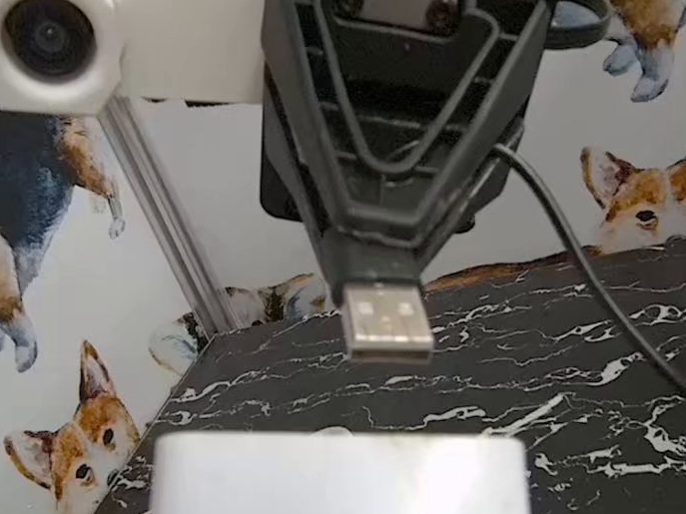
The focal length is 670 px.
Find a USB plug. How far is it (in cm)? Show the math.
Position in the image: (384, 320)
Edge pixels: (343, 319), (427, 319)
Apparent size = 427 - 343 = 84 px
Real size: about 1.3 cm
Depth = focal length * real size / apparent size = 670 * 1.3 / 84 = 10.4 cm
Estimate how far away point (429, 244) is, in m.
0.118
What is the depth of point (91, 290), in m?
0.734
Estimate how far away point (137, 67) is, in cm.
17.1
